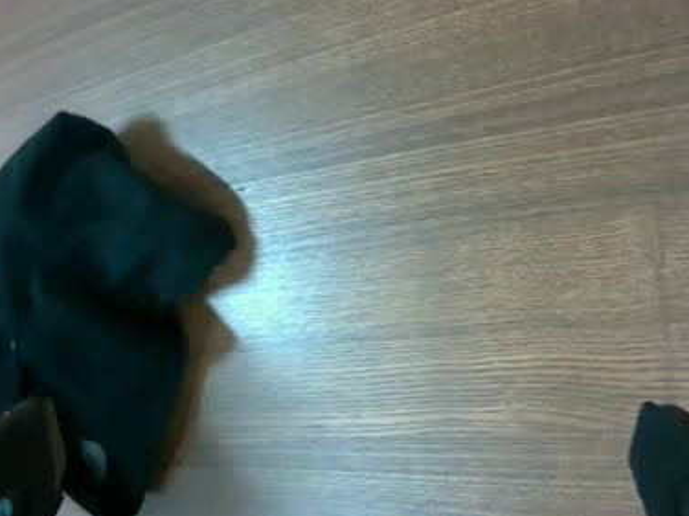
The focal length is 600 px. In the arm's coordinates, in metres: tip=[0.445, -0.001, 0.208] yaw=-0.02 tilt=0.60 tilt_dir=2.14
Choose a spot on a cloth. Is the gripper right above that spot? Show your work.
Cloth: pixel (65, 265)
Where the gripper would land: (516, 305)
Error right in the image ≈ -0.258 m
Error up in the image ≈ 0.017 m
Image right, in the arm's axes = (cos(yaw), sin(yaw)) = (cos(-0.02), sin(-0.02)) = (1.000, -0.020)
Image up, in the arm's axes = (-sin(yaw), cos(yaw)) = (0.020, 1.000)
Move = error right × image right + error up × image up = -0.258 × (1.000, -0.020) + 0.017 × (0.020, 1.000) = (-0.258, 0.022) m
Goal = tip + move = (0.445, -0.001) + (-0.258, 0.022) = (0.187, 0.021) m
Distance to move = √((-0.258)² + 0.022²) = 0.259 m
Lined up (within 0.02 m)? 0.259 ≥ 0.02, so no
